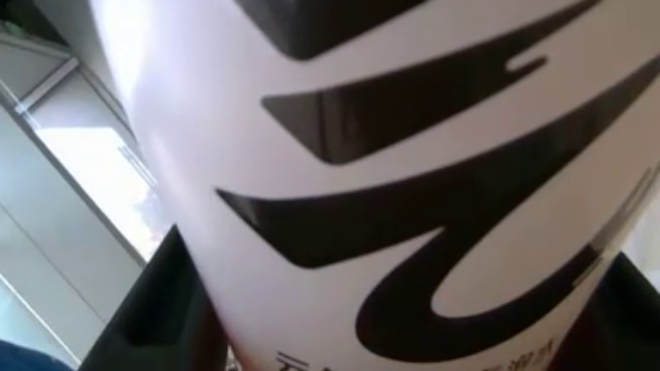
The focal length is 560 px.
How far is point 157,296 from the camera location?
0.289 feet

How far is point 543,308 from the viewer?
69 mm

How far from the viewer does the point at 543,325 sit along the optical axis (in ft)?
0.235

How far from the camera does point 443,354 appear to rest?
7.1cm

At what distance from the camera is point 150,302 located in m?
0.087
